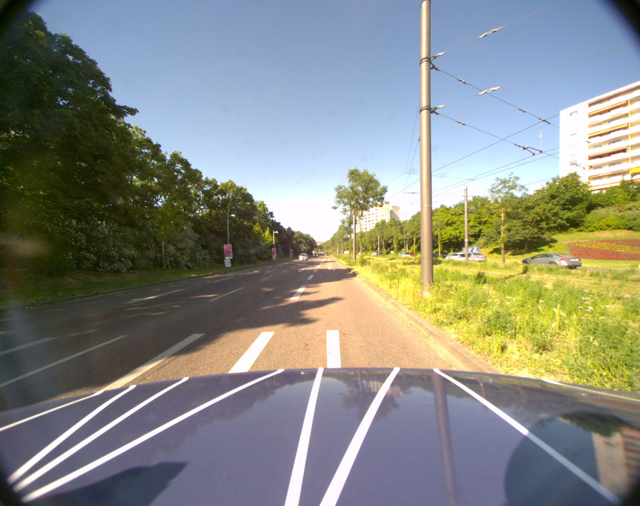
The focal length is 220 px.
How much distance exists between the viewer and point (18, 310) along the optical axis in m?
7.55

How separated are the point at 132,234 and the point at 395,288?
1994 centimetres

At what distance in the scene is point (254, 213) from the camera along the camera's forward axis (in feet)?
99.5

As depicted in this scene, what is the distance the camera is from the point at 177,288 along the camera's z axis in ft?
40.3

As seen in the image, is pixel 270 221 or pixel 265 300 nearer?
pixel 265 300

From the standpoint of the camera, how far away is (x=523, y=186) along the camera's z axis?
17.8 meters

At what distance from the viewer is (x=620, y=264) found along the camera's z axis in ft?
75.2

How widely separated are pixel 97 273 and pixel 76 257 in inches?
53.9

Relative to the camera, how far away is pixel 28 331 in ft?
18.1

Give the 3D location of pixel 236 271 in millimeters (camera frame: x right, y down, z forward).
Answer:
(-8841, 1718, 23587)

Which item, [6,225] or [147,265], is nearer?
[6,225]

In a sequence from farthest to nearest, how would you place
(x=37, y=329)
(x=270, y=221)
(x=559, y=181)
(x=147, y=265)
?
(x=270, y=221)
(x=559, y=181)
(x=147, y=265)
(x=37, y=329)

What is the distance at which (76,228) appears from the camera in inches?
545

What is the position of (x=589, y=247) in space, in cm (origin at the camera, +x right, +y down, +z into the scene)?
(3586, -100, 3009)

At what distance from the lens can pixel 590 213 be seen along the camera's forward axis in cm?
3509

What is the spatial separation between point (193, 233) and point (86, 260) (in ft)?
38.1

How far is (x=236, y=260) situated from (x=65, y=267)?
65.2ft

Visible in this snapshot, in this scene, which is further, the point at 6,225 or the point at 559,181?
the point at 559,181

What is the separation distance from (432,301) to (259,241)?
3741cm

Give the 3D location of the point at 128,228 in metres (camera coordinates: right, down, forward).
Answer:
(-15.76, -2.20, 18.37)

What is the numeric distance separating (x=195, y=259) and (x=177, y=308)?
55.0 feet

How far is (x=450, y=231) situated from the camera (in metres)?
46.1

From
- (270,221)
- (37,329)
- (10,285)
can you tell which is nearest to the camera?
(37,329)
